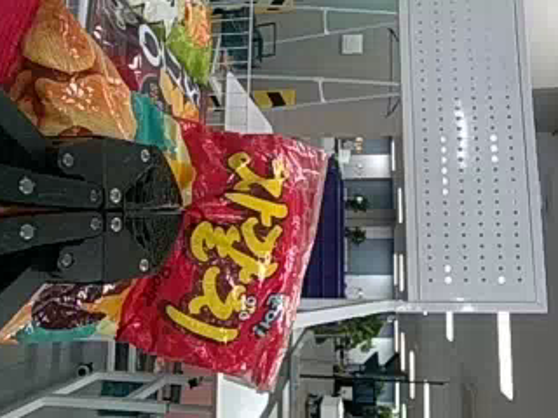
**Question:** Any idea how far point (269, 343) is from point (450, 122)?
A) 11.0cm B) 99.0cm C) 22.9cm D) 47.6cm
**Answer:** D

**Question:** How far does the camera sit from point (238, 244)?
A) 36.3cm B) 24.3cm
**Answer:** B

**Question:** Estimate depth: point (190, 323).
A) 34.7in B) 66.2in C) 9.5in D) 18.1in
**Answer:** C

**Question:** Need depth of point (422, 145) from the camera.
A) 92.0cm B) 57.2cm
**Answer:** B

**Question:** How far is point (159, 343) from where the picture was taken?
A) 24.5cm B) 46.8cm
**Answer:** A

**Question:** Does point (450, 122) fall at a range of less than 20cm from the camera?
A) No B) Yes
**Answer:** A

